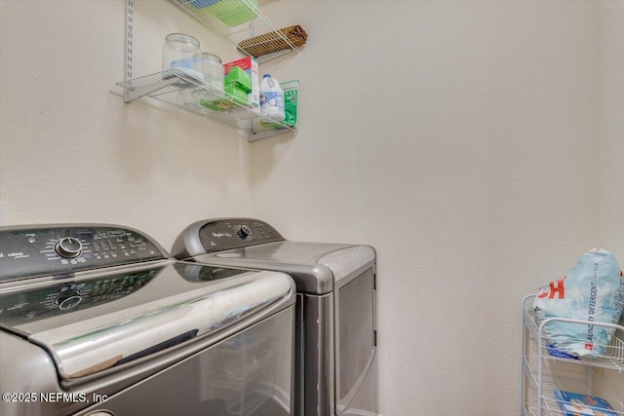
Query: Depth reading at the glass jar seen at (211, 69)?
Result: 5.3 feet
Query: the camera and the wire storage rack seen at (203, 101) less than 2.3 feet apart? Yes or no?
Result: No
Query: At what distance from the camera does the dryer control panel seen at (235, 234) appear?
Result: 5.7 feet
Query: Is the spot at (212, 156) or is the spot at (131, 123) the farther one from the camera?
Result: The spot at (212, 156)
